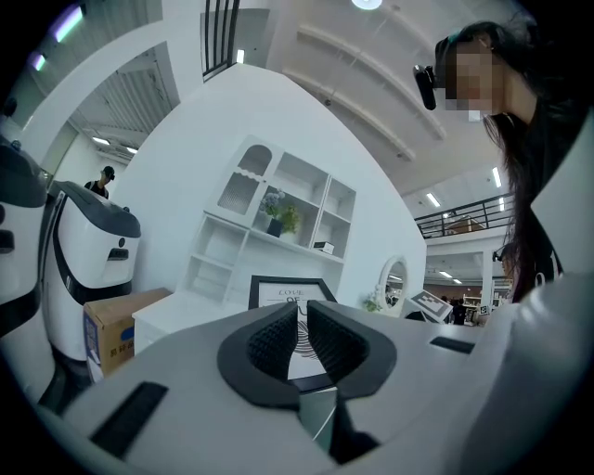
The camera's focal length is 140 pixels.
So how much further back is the shelves located at (295, 248) than the spot at (286, 313), then? -> 0.889 m.
So how much further back is the spot at (419, 238) than the spot at (287, 178), then? -> 0.752 m.
So how much further back is the spot at (368, 121) than the spot at (280, 165), then? -> 2.754 m.
So how much further back is the spot at (397, 289) than the spot at (269, 197), then? -> 0.723 m.
What's the distance between the shelves located at (295, 248) and the spot at (397, 289)? -> 1.605 m.
Say how far the spot at (269, 197) is from the spot at (286, 313). -> 0.837 m.
